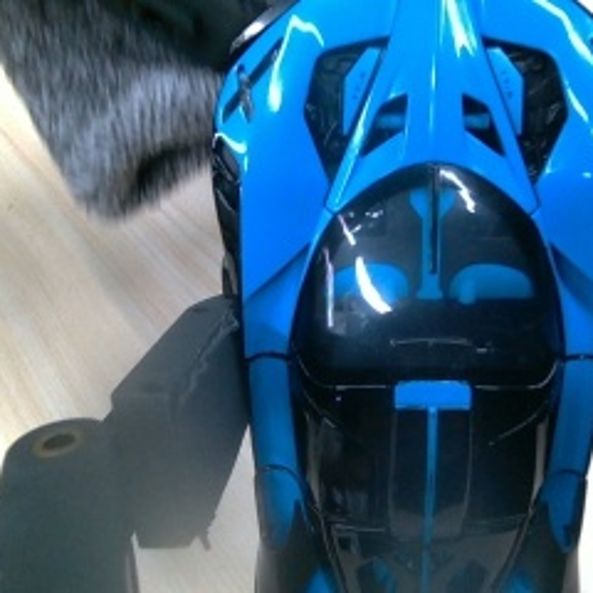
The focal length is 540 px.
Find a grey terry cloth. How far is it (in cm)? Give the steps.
Position in the image: (117, 90)
Opposite edges: (34, 117), (172, 40)
Span in the image = sqrt((172 - 34)^2 + (117 - 40)^2) = 158 px
Actual span ≈ 4.0 cm
Depth = focal length * actual span / span in the image = 540 * 4.0 / 158 = 13.7 cm
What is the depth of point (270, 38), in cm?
6.8
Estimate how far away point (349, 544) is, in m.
0.082
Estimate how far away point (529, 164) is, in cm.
7.0
